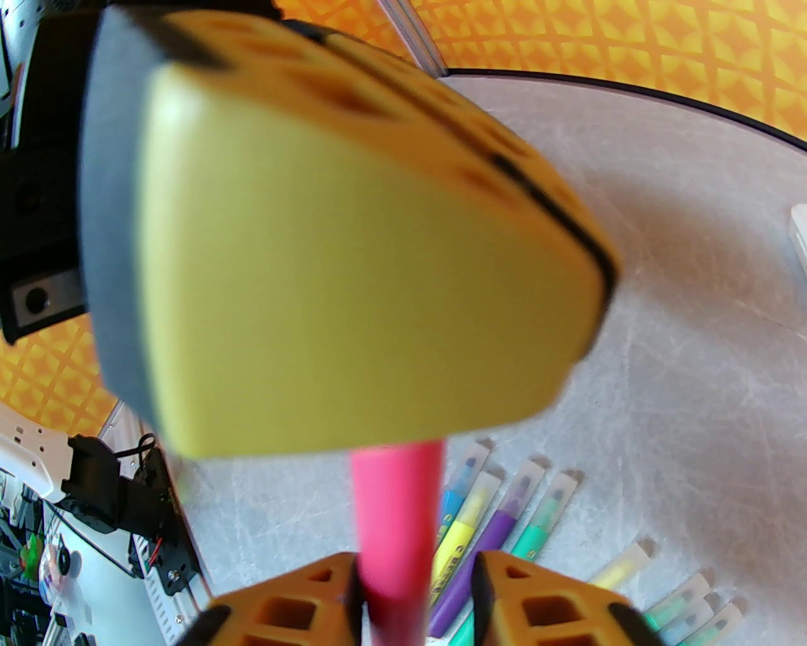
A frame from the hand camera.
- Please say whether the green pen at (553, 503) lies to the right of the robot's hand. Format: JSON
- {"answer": true}
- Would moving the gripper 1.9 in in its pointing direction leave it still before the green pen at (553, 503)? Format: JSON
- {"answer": true}
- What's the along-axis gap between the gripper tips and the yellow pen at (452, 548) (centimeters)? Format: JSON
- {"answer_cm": 9.7}
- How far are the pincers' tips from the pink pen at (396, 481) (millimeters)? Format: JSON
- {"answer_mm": 41}
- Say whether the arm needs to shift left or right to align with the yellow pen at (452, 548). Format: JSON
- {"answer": "right"}
